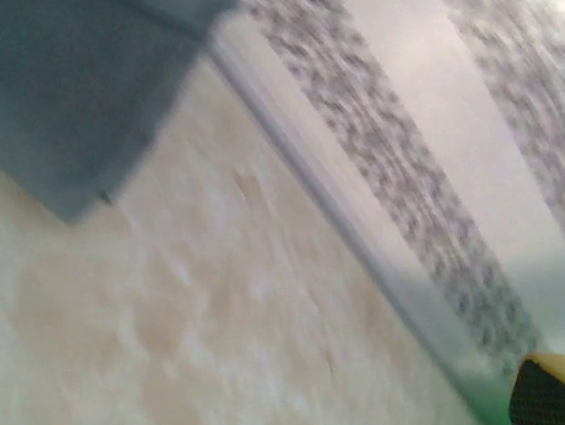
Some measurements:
<question>Work out which of the spot at pixel (258, 387) and the spot at pixel (109, 351) is closer to the camera.</question>
<answer>The spot at pixel (109, 351).</answer>
<question>Which one is closer up, the spot at pixel (365, 283) or the spot at pixel (187, 373)?</question>
<answer>The spot at pixel (187, 373).</answer>
<question>distance from camera to the spot at pixel (374, 375)? Round it.</question>
<answer>About 51 cm.</answer>
